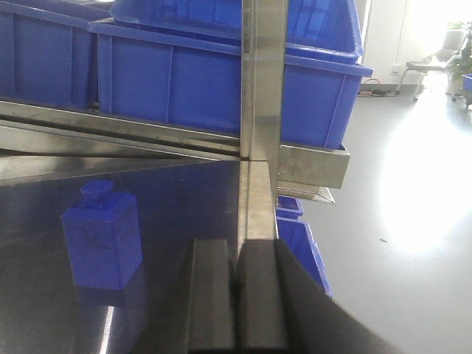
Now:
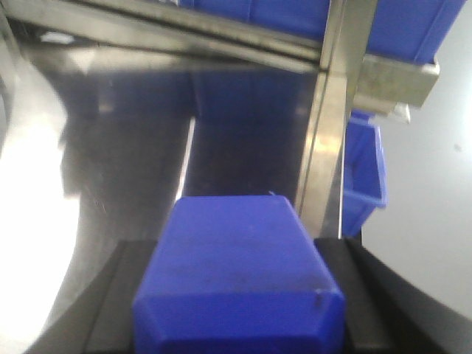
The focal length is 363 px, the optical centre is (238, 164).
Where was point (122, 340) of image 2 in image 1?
on the gripper
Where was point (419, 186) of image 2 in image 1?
[358, 282]
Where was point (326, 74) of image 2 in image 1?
[247, 160]
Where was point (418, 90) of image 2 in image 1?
[334, 171]
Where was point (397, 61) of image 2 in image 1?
[310, 147]
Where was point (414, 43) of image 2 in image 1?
[321, 130]
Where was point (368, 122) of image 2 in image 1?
[298, 220]
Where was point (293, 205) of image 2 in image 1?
hidden
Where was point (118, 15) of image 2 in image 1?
[29, 126]
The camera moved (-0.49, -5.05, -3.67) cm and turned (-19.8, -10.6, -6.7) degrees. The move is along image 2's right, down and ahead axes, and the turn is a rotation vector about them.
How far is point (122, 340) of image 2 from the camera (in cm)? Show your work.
Match in image 1: it moves with the camera, so can't triangulate
Estimated depth ≈ 7.0 cm
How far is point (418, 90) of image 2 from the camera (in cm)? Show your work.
Match in image 1: (334, 171)
Lens distortion: small
Without the rotation = (334, 171) rotated by (19.8, 10.6, 6.7) degrees = (424, 54)
Shift in y = 54 − 90 = -36 px
Pixels from centre = 54 − 164 = -110 px
Depth = (focal length × move down − pixels from centre × move ahead) / shift = (363 × (-5.05) − (-110) × (-3.67)) / (-36) = (-1833.15 − 403.7) / (-36) = -2236.85 / (-36) = 62.1 cm
